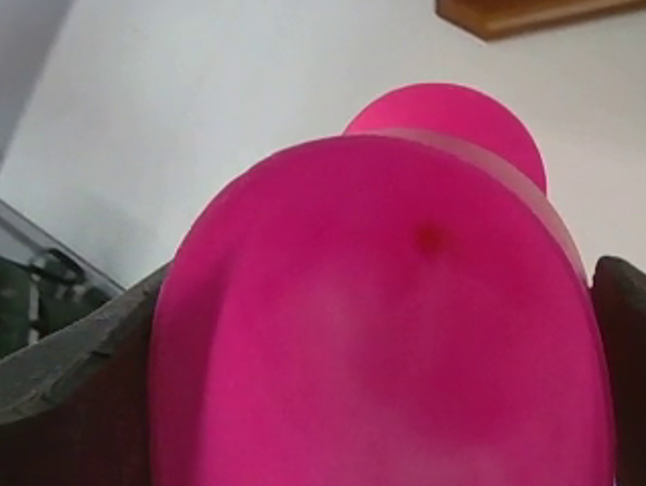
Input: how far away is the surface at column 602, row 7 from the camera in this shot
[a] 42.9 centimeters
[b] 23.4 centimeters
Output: a
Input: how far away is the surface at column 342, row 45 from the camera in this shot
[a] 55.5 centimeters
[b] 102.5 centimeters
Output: a
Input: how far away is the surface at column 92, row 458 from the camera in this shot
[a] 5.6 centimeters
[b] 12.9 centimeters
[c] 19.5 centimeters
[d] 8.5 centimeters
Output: d
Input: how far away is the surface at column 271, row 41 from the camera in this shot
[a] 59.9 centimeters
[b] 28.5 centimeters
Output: a
